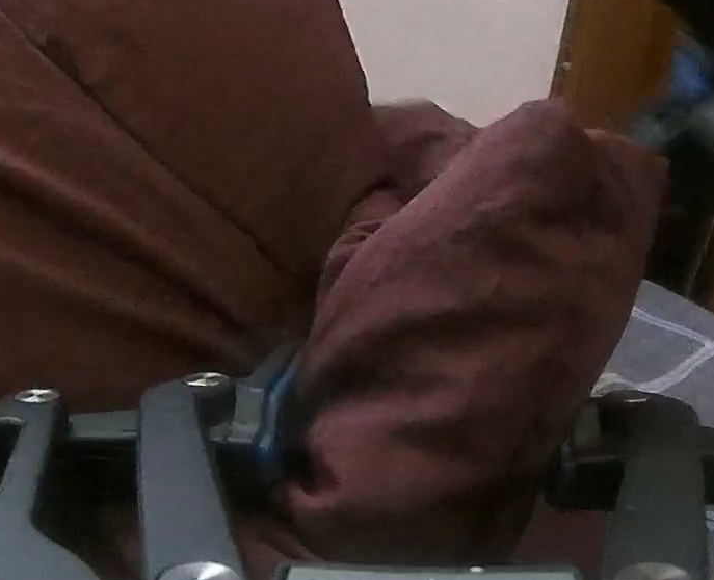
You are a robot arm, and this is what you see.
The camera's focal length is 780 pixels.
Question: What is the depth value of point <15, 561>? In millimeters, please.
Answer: 65 mm

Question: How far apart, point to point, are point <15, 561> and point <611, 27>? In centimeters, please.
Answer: 118.5 cm

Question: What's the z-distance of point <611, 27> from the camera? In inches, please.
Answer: 42.9 in

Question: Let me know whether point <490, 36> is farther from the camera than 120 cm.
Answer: no

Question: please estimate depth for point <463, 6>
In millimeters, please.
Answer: 873 mm

